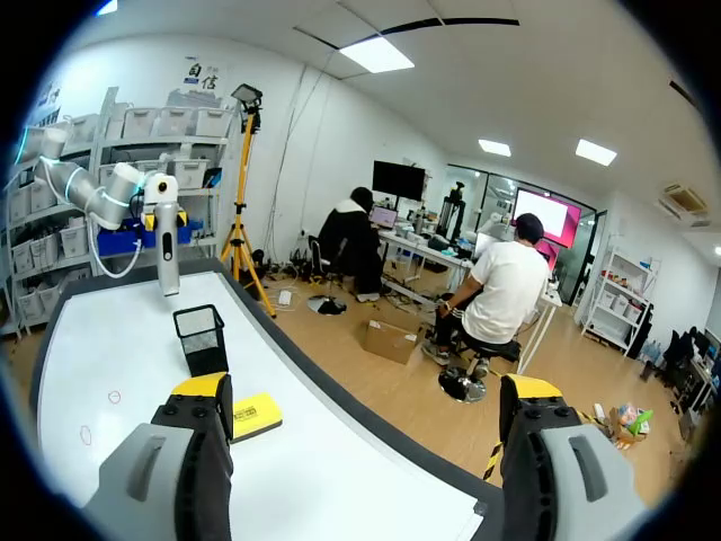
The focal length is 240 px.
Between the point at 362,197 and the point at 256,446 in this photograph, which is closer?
the point at 256,446

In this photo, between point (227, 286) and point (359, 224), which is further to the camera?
point (359, 224)

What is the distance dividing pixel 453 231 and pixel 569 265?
3036mm

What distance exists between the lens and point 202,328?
1.057 feet

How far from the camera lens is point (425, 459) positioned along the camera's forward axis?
25.5 cm

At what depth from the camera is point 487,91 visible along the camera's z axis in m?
1.946

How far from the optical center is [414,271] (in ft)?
12.332

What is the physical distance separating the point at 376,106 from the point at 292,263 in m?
2.775

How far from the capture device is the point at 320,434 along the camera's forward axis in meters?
0.274

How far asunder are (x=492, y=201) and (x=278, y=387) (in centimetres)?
555.8

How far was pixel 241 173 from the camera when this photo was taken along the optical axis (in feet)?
4.907

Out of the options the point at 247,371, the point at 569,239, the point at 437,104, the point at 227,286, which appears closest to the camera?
the point at 247,371

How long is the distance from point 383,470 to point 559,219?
205.7 cm

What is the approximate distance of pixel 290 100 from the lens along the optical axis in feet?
6.968

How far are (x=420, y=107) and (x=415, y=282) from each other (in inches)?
110.59

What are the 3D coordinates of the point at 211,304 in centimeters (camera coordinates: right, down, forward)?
(-25.9, 4.9, 33.4)

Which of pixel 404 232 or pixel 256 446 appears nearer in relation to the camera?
pixel 256 446

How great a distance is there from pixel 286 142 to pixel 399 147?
7.409ft

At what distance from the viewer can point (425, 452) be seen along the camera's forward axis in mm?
268

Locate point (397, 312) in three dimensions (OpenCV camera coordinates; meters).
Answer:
(0.260, 0.313, 1.987)

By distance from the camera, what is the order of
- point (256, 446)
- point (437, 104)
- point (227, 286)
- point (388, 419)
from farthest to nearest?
point (437, 104) → point (388, 419) → point (227, 286) → point (256, 446)

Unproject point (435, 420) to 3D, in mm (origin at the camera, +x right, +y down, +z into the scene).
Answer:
(401, 842, 1152)

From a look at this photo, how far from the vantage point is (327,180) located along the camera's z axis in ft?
9.856
